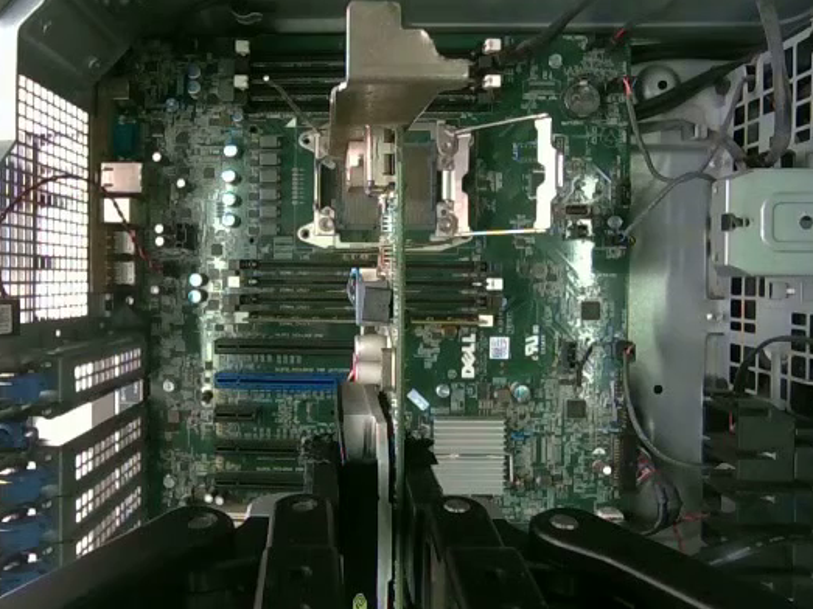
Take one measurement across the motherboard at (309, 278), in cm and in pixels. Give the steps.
Real size ≈ 30.0 cm
Opposite edges: (111, 281), (626, 275)
Size in pixels = sqrt((626 - 111)^2 + (281 - 275)^2) = 515 px
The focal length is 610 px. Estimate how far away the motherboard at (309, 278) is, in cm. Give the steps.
Distance from the camera = focal length * real size / size in pixels = 610 * 30.0 / 515 = 35.5 cm
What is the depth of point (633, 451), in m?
0.355
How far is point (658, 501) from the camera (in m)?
0.355
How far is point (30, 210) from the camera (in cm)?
26.8
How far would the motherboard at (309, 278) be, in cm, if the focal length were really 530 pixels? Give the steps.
Distance from the camera = focal length * real size / size in pixels = 530 * 30.0 / 515 = 30.9 cm
